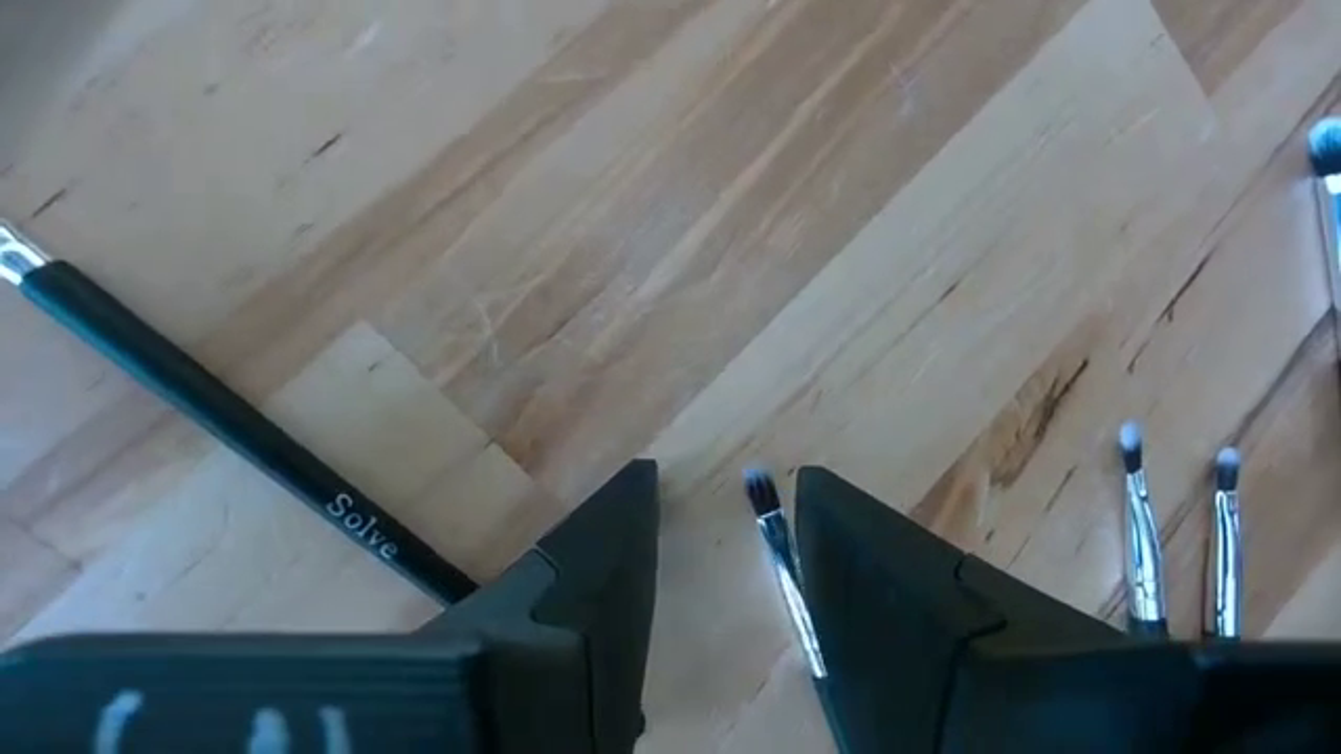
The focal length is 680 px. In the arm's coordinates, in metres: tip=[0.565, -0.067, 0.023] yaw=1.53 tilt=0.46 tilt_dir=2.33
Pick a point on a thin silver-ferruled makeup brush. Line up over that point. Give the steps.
Thin silver-ferruled makeup brush: pixel (780, 564)
Where the gripper would land: (738, 502)
Offset right in the image ≈ 0.005 m
Offset up in the image ≈ -0.009 m
Image right, in the arm's axes = (cos(yaw), sin(yaw)) = (cos(1.53), sin(1.53)) = (0.041, 0.999)
Image up, in the arm's axes = (-sin(yaw), cos(yaw)) = (-0.999, 0.041)
Move = offset right × image right + offset up × image up = 0.005 × (0.041, 0.999) + (-0.009) × (-0.999, 0.041) = (0.009, 0.005) m
Target = tip + move = (0.565, -0.067) + (0.009, 0.005) = (0.574, -0.062) m
Length of the move = √(0.009² + 0.005²) = 0.010 m
Lined up to begin with (within 0.02 m)? 0.010 < 0.02, so yes
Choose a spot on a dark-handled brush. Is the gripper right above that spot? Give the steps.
Dark-handled brush: pixel (210, 409)
Where the gripper would land: (738, 502)
Offset right in the image ≈ -0.072 m
Offset up in the image ≈ 0.017 m
Image right, in the arm's axes = (cos(yaw), sin(yaw)) = (cos(1.53), sin(1.53)) = (0.041, 0.999)
Image up, in the arm's axes = (-sin(yaw), cos(yaw)) = (-0.999, 0.041)
Move = offset right × image right + offset up × image up = -0.072 × (0.041, 0.999) + 0.017 × (-0.999, 0.041) = (-0.020, -0.071) m
Target = tip + move = (0.565, -0.067) + (-0.020, -0.071) = (0.545, -0.138) m
Length of the move = √((-0.020)² + (-0.071)²) = 0.074 m
Lined up (within 0.02 m)? 0.074 ≥ 0.02, so no
